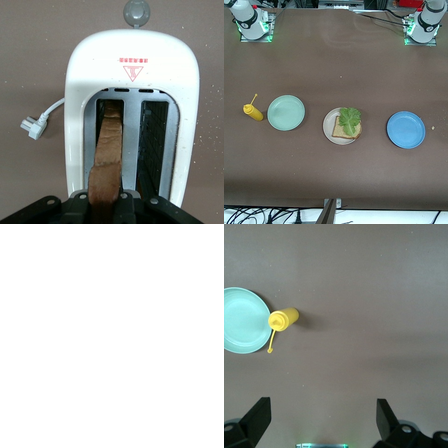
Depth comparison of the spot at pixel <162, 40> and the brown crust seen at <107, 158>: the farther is the spot at pixel <162, 40>.
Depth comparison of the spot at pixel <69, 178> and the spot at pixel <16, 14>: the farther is the spot at pixel <16, 14>.
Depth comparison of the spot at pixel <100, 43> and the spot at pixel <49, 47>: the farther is the spot at pixel <49, 47>.
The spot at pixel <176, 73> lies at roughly 15.5 centimetres from the camera.
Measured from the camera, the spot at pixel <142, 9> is 16.3 centimetres away.
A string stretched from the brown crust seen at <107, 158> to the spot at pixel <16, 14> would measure 29.7 centimetres.
